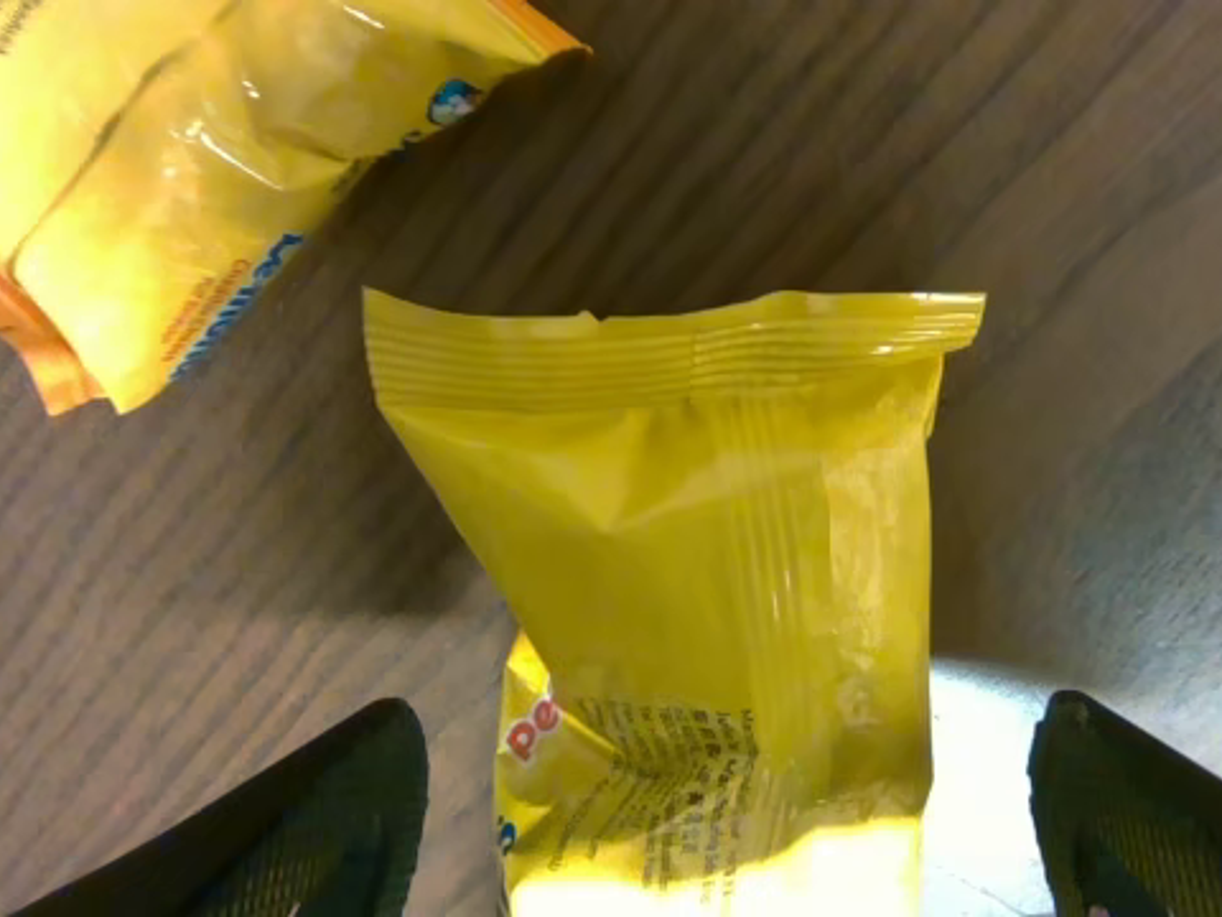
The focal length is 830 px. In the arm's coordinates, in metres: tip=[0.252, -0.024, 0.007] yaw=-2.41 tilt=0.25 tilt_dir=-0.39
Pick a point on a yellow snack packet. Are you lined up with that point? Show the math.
Yellow snack packet: at (151, 136)
Where the gripper would land: (721, 758)
Gap right in the image ≈ -0.057 m
Gap up in the image ≈ 0.068 m
Image right, in the arm's axes = (cos(yaw), sin(yaw)) = (cos(-2.41), sin(-2.41)) = (-0.744, -0.668)
Image up, in the arm's axes = (-sin(yaw), cos(yaw)) = (0.668, -0.744)
Move = gap right × image right + gap up × image up = -0.057 × (-0.744, -0.668) + 0.068 × (0.668, -0.744) = (0.088, -0.013) m
Target = tip + move = (0.252, -0.024) + (0.088, -0.013) = (0.340, -0.037) m
Distance to move = √(0.088² + (-0.013)²) = 0.089 m
Lined up (within 0.02 m)? 0.089 ≥ 0.02, so no
